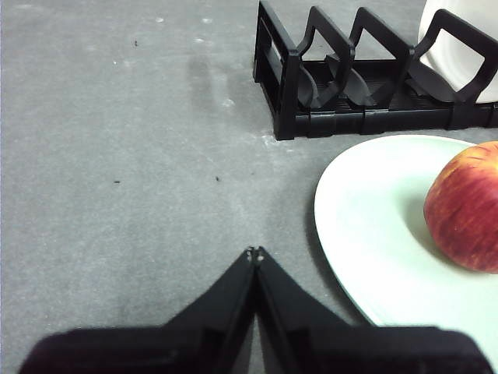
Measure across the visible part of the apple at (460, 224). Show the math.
Actual size ≈ 6.6 cm
Endpoints: (460, 152), (460, 265)
Size in pixels = 265 - 152 = 113 px
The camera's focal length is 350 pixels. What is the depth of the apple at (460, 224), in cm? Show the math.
Depth = focal length × actual size / size in pixels = 350 × 6.6 / 113 = 20.4 cm
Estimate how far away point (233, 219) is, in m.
0.243
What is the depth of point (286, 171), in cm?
28.4
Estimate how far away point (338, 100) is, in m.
0.336
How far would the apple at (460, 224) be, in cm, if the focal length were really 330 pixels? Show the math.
Depth = focal length × actual size / size in pixels = 330 × 6.6 / 113 = 19.3 cm
